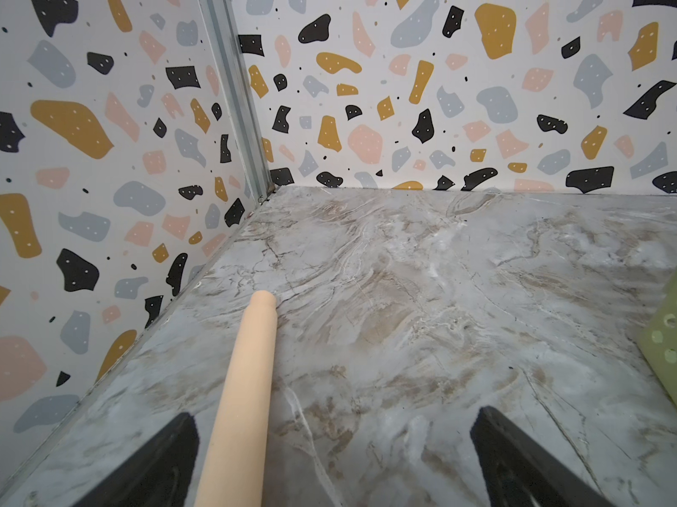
Question: State how much farther from the camera point (419,124) is than point (260,372). Report lengths in cm. Number only.
Answer: 24.2

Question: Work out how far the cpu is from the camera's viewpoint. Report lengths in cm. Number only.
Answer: cpu not visible

